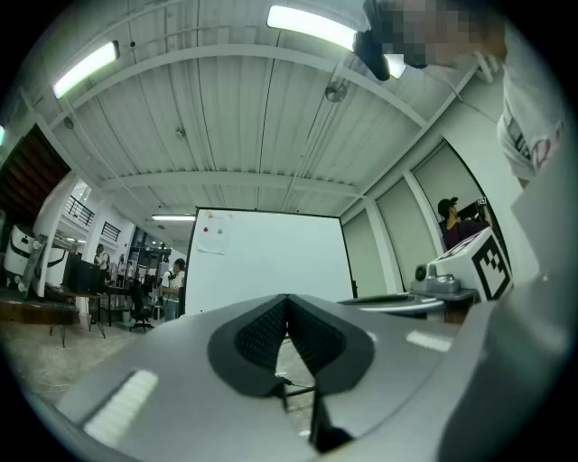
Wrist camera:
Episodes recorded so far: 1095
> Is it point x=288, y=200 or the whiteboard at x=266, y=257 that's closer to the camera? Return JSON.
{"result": "whiteboard at x=266, y=257"}
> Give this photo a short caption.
Gripper's view of a busy workshop
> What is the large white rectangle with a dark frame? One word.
Whiteboard
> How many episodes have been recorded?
1095 episodes
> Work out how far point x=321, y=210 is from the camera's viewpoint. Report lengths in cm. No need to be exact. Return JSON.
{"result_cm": 293}
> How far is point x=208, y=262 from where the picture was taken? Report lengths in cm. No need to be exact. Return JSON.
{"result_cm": 72}
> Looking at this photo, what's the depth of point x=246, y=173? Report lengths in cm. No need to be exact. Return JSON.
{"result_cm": 187}
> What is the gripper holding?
Nothing visible
